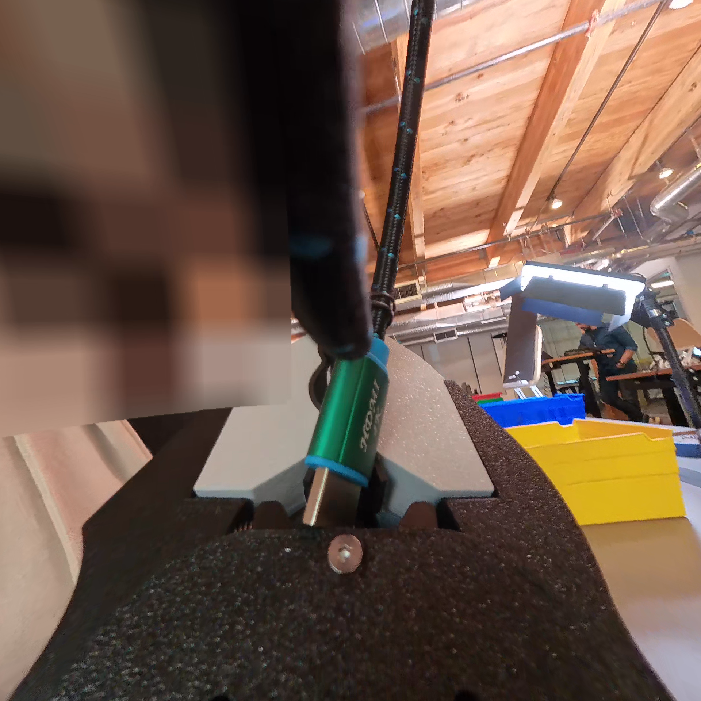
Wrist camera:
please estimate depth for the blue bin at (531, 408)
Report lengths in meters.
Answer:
~0.752 meters
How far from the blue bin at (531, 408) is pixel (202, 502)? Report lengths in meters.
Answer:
~0.856 meters
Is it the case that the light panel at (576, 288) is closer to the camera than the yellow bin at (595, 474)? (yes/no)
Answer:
No
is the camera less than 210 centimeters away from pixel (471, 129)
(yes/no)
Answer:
No
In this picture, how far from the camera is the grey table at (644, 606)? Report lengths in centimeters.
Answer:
~22.9 centimeters
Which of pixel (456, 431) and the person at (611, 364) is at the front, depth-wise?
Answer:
Pixel (456, 431)
